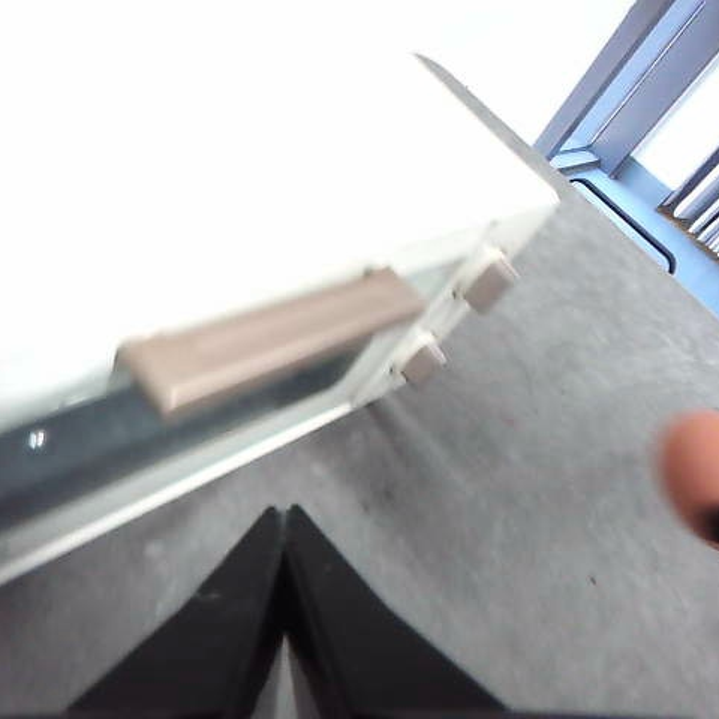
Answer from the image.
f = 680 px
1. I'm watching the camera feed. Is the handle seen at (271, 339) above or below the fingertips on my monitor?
above
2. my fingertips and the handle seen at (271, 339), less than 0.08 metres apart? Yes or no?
no
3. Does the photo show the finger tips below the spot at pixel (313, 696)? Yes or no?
no
